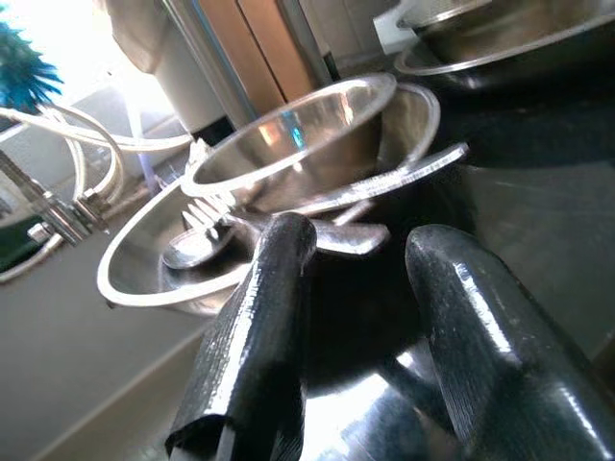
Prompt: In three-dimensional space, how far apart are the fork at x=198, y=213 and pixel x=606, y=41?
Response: Best guess: 0.234 m.

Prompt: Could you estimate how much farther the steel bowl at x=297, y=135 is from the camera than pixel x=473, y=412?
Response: By about 0.178 m.

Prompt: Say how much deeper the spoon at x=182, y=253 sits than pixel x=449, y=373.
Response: Around 0.153 m, I think.

